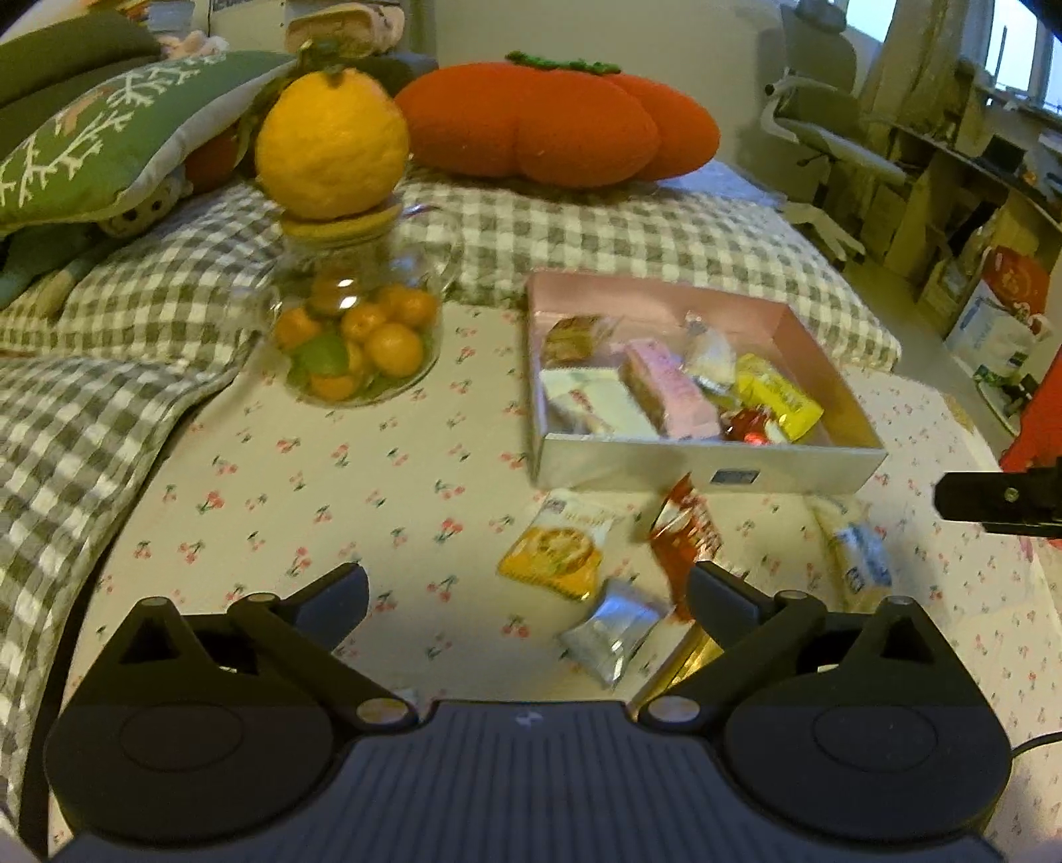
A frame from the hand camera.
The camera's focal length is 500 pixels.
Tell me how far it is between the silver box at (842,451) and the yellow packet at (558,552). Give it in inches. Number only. 8.0
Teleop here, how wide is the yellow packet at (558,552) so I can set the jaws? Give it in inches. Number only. 1.7
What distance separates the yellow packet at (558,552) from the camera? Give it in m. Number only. 0.252
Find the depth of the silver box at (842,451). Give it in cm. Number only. 28.1
